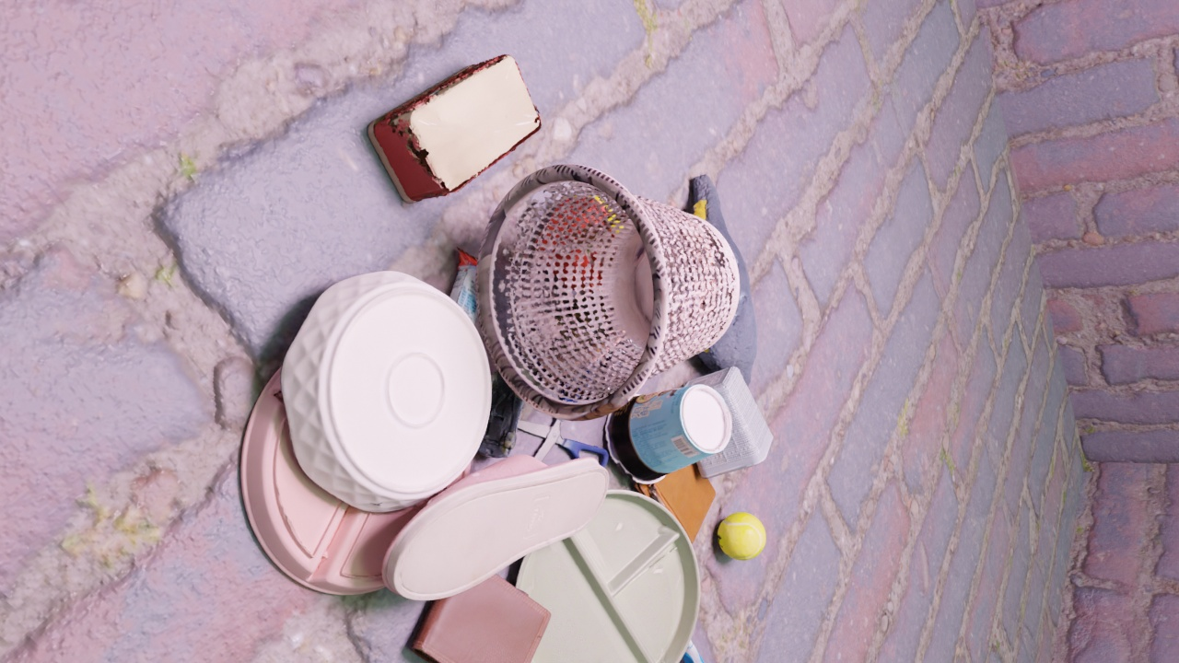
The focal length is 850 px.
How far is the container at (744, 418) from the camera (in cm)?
109.4
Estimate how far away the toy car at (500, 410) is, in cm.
84.8
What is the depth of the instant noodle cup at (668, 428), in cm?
98.0
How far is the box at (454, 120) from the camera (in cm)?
80.8
